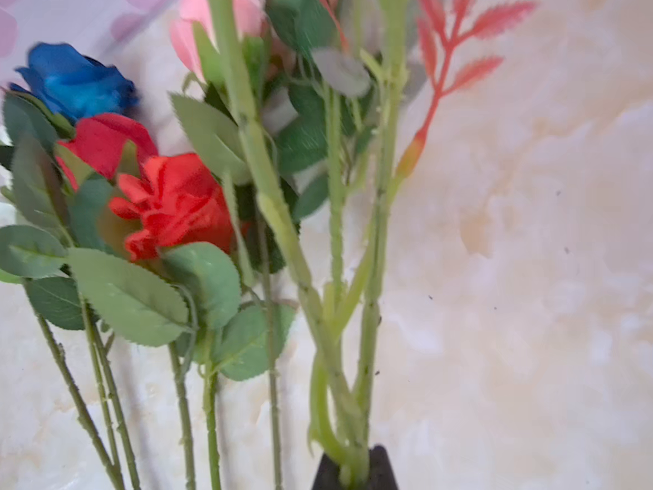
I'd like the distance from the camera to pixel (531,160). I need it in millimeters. Looks like 166 millimeters.
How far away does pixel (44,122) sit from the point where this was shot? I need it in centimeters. Pixel (44,122) sits about 24.6 centimeters away.
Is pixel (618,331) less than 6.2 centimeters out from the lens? no
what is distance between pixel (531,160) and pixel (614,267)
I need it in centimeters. Approximately 5.5 centimeters.
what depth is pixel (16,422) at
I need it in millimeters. I'd estimate 298 millimeters.
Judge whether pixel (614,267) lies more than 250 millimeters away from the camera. no
